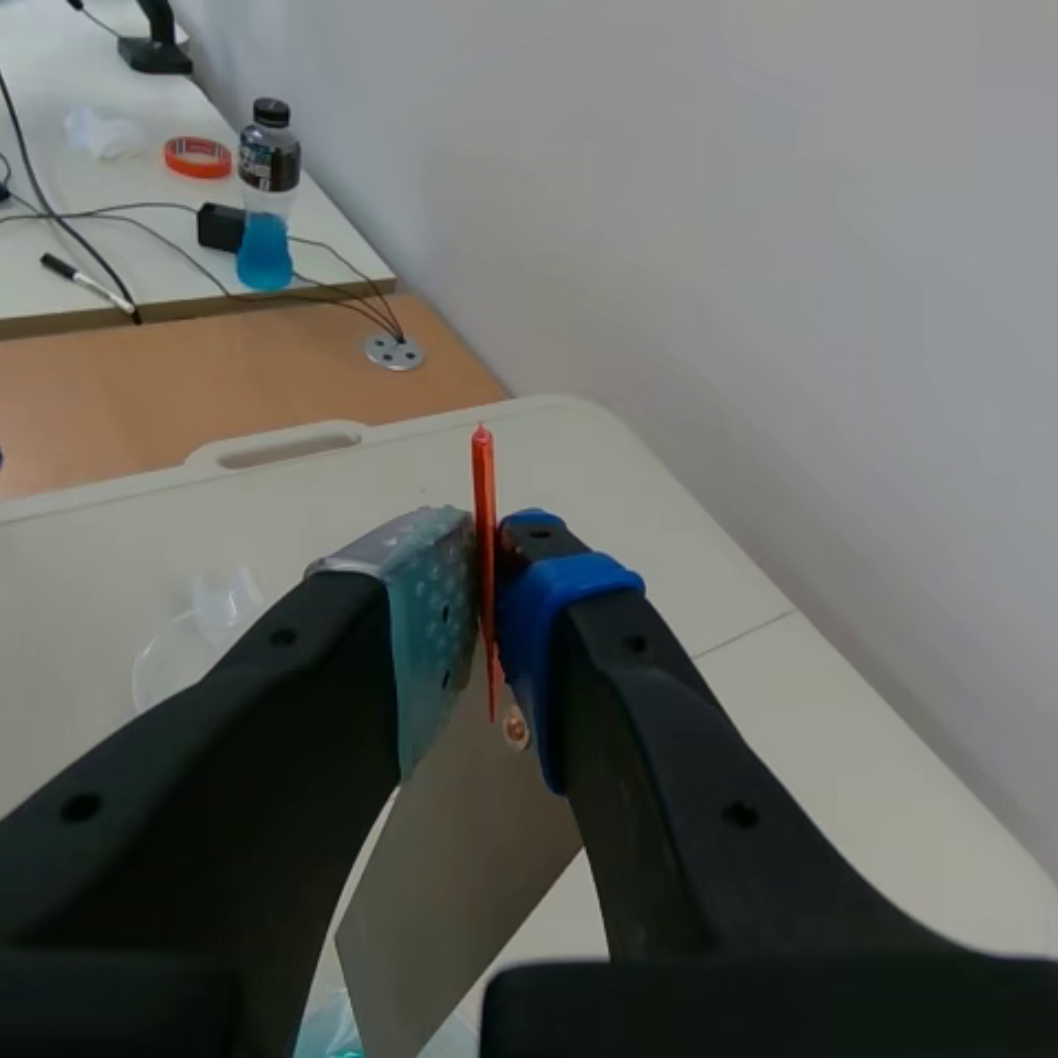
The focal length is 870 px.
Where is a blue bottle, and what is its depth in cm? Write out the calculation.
Pixel: (270, 159)
Edges: (270, 100), (270, 289)
Size in pixels = 289 - 100 = 189 px
Physical size ~ 22.5 cm
Depth = focal length * physical size / size in pixels = 870 * 22.5 / 189 = 103.6 cm
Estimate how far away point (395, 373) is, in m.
1.050
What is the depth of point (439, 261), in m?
1.133
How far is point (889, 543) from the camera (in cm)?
71.2
